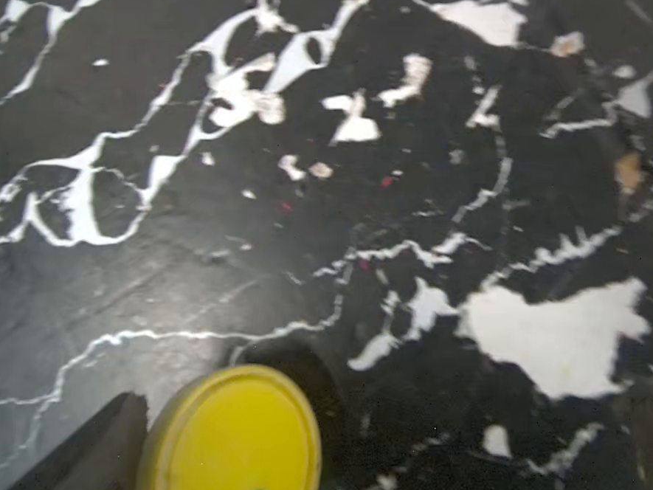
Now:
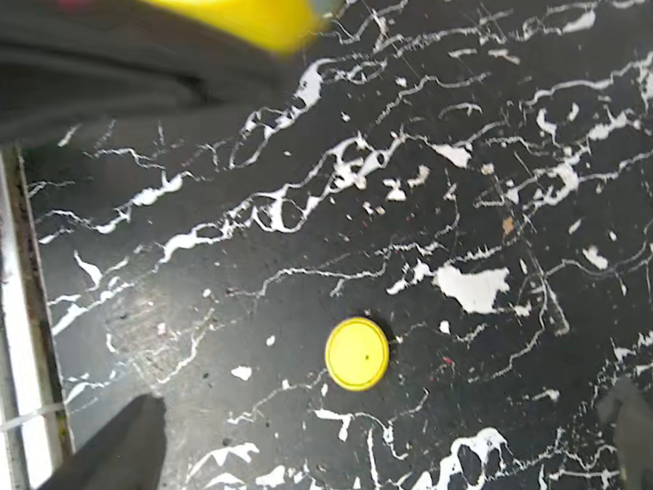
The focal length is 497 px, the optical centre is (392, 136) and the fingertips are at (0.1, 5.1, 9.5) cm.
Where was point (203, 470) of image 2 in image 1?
out of view
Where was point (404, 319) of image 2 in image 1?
[395, 430]
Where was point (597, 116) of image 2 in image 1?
out of view
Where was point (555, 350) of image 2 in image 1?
out of view
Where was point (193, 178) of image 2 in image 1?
out of view
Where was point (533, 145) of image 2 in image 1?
out of view
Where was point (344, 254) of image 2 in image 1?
[242, 285]
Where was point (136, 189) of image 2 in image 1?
out of view
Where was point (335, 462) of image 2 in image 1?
out of view
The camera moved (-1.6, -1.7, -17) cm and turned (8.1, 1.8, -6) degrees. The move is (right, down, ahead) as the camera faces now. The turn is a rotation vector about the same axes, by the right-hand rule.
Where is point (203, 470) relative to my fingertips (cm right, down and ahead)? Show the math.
Same point in image 1: out of view, so can't triangulate
Depth ~ 24.5 cm
Right of the camera ~ -9.3 cm
Down from the camera ~ 15.4 cm
Offset = (right, down, depth) - fingertips = (-9.3, 15.4, 24.5) - (0.1, 5.1, 9.5) = (-9.4, 10.3, 15.0) cm
Is that point where the fingertips would close? no
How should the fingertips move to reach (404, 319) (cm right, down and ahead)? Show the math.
Same point in image 1: (395, 430)
Lens distortion: small
Corrected for the turn = (395, 430) rotated by (-8.1, -1.8, 6) degrees = (341, 532)
Shift in y = 532 - 319 = 213 px
Pixels from centre = 532 - 136 = 396 px
Depth = (focal length * move down - pixels from centre * move ahead) / shift = (497 * (-1.7) - 396 * (-17)) / 213 = (-844.9 - (-6732)) / 213 = 5887.1 / 213 = 27.6 cm
Right of the camera ~ 0.7 cm
Down from the camera ~ 9.4 cm
Offset = (right, down, depth) - fingertips = (0.7, 9.4, 27.6) - (0.1, 5.1, 9.5) = (0.6, 4.3, 18.1) cm
Is that point where the fingertips would close? no
